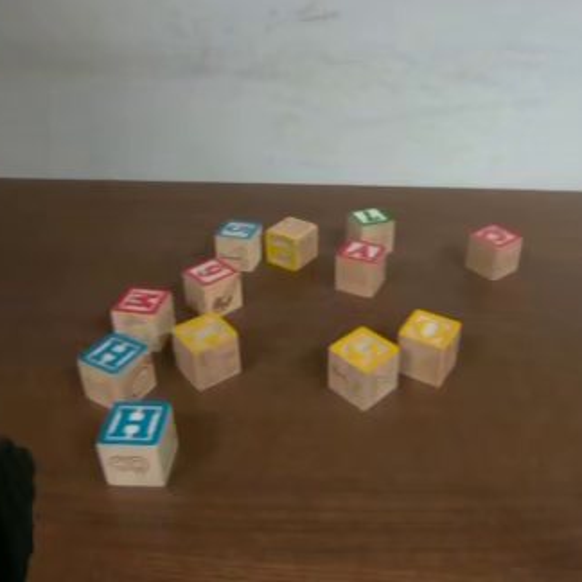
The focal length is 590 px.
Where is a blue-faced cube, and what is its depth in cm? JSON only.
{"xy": [117, 372], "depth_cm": 32.9}
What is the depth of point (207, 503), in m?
0.287
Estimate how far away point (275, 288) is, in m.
0.457
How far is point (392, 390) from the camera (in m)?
0.357
